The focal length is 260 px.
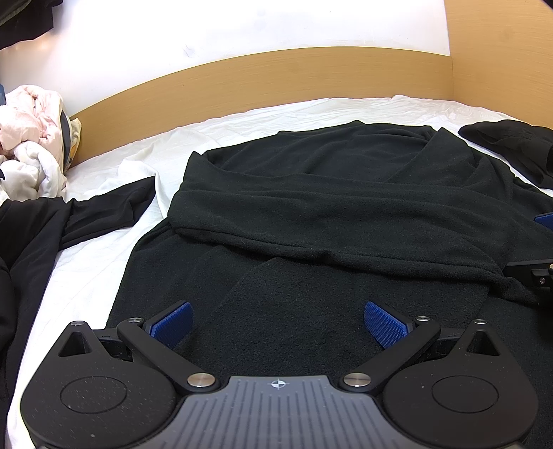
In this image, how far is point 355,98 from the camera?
83.7 cm

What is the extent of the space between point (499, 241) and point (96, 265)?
369mm

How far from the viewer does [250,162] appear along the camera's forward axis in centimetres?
37.3

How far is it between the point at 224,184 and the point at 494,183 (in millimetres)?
304

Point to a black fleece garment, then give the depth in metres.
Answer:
(327, 215), 0.206 metres

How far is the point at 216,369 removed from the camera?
0.124 m

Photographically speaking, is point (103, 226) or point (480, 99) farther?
point (480, 99)

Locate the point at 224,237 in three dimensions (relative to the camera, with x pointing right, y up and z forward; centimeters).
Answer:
(-4.1, -1.0, 20.6)

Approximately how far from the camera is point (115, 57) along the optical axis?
2.445 ft

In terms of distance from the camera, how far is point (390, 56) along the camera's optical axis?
0.798 m

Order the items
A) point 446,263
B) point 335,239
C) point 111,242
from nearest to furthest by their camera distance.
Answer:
point 446,263 → point 335,239 → point 111,242

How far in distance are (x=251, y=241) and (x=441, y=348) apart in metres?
0.146

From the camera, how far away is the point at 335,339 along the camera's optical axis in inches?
4.93

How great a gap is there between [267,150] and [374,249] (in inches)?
11.30

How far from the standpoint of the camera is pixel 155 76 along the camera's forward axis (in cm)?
81.5

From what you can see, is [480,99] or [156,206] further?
[480,99]

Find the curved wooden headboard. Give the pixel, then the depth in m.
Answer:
(274, 71), 0.828 m

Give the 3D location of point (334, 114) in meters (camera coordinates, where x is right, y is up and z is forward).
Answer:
(0.153, 0.296, 0.659)

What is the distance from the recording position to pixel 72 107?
809 mm
